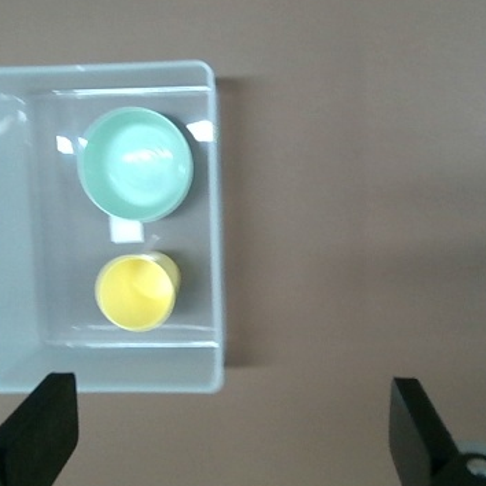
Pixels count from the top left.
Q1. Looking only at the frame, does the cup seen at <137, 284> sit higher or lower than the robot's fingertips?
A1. Higher

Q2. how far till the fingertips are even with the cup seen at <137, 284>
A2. Approx. 414 mm

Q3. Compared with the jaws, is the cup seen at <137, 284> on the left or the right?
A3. Left

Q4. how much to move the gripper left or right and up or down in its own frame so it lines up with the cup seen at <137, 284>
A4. Left: 134 mm, then down: 62 mm

